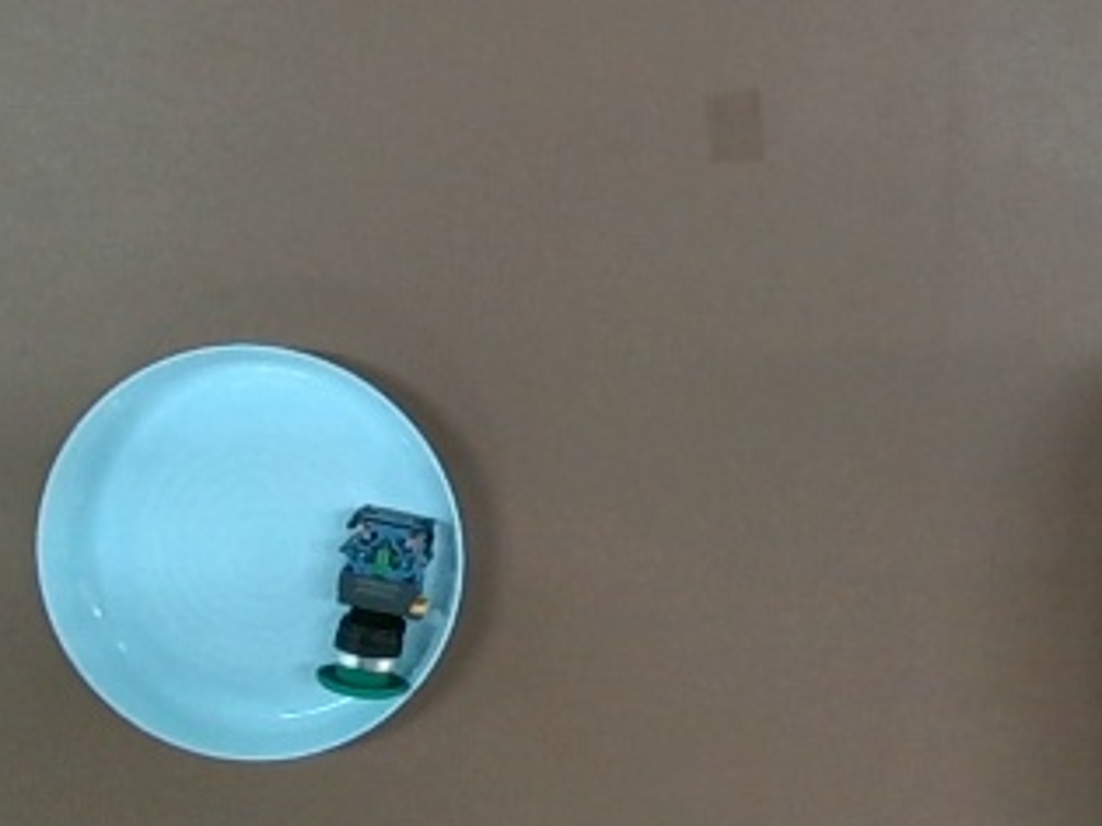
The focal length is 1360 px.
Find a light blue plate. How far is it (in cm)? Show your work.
Pixel: (204, 488)
Opposite edges: (251, 348), (251, 757)
Apparent span = 757 - 348 = 409 px
True span: about 18.1 cm
Depth = focal length * true span / apparent span = 1360 * 18.1 / 409 = 60.2 cm
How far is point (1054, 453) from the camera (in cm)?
60.7
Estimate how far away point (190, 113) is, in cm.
58.6
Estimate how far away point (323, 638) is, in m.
0.605
